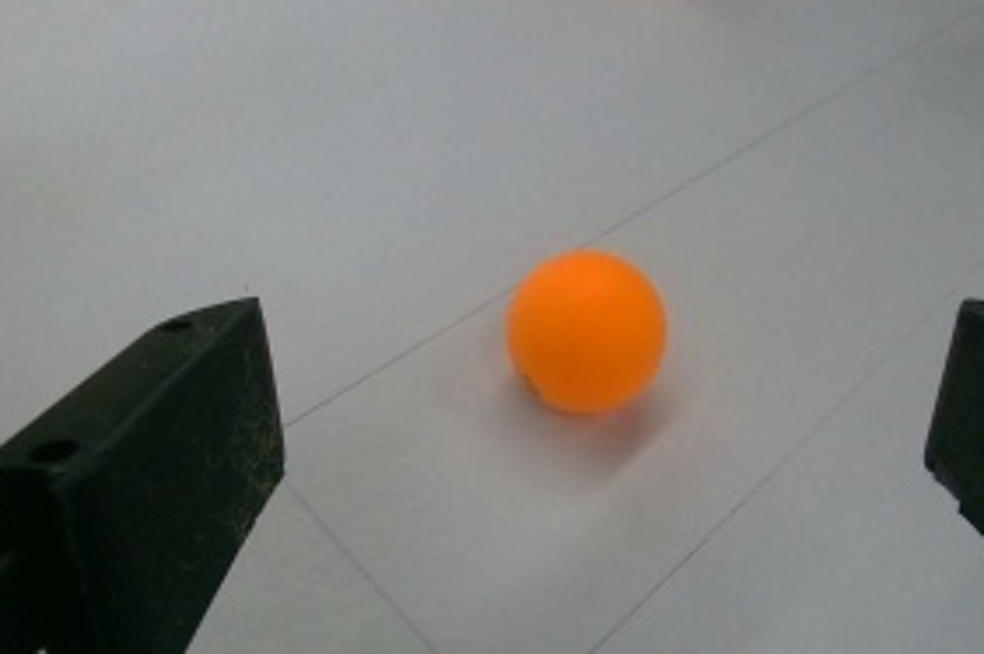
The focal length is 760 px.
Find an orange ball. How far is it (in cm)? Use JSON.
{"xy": [586, 323], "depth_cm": 17.4}
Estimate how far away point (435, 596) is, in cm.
16.5
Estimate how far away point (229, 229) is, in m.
0.234
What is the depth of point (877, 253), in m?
0.253
